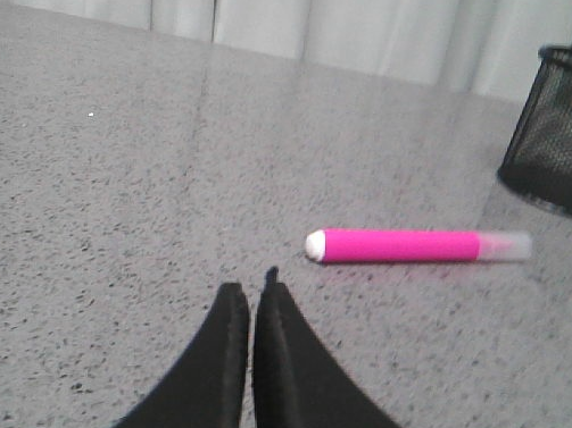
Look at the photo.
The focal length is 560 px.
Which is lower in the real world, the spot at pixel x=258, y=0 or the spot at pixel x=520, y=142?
The spot at pixel x=520, y=142
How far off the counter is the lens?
15.7cm
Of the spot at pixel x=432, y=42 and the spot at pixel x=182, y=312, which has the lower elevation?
The spot at pixel x=182, y=312
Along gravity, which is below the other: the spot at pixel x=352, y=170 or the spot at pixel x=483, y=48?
The spot at pixel x=352, y=170
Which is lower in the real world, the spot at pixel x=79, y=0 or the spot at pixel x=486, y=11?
The spot at pixel x=79, y=0
